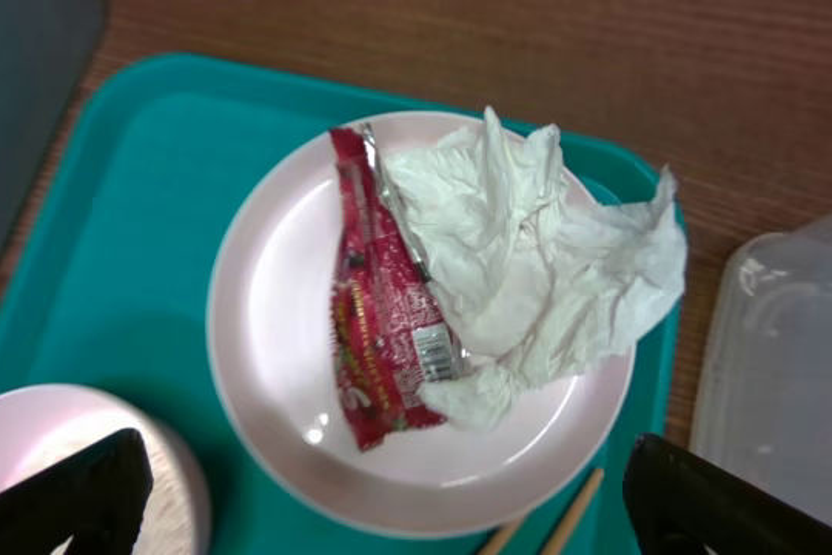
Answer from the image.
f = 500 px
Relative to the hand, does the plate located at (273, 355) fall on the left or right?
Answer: For the plate located at (273, 355), it's left.
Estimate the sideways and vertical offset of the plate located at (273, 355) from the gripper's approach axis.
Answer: Shift 2.0 in to the left and 2.3 in down.
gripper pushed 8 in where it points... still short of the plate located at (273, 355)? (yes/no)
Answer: No
